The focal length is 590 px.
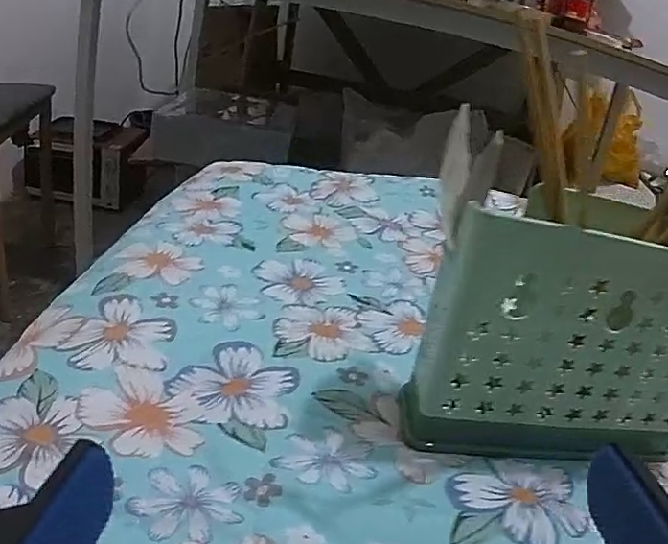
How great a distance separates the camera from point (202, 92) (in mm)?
1334

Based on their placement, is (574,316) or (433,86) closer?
(574,316)

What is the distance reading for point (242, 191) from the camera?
1.911 feet

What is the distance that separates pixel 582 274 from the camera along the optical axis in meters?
0.265

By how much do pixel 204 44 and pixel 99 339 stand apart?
4.555ft

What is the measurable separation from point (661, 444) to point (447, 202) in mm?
215

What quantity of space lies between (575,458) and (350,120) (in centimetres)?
121.6

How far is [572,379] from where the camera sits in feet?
0.973

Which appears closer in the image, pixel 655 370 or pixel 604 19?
pixel 655 370

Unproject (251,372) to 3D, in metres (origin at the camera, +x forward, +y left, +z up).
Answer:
(0.342, 0.048, -0.059)

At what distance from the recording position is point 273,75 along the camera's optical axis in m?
1.897

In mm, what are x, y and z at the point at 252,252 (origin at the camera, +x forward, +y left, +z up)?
(472, 65, 15)

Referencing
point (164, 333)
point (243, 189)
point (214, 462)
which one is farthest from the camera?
point (243, 189)

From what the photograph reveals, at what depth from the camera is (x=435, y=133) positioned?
55.83 inches

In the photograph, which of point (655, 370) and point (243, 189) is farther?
point (243, 189)

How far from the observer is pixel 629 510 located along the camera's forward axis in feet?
0.296

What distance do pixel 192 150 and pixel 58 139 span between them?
25.69 inches

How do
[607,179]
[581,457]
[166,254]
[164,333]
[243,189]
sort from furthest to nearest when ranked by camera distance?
1. [607,179]
2. [243,189]
3. [166,254]
4. [164,333]
5. [581,457]

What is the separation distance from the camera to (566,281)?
0.880ft

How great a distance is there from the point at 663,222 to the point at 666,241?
0.016 m

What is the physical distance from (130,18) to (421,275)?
1.921 meters

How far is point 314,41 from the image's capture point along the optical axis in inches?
75.69

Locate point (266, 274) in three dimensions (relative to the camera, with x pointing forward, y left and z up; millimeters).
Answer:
(444, 51, -2)
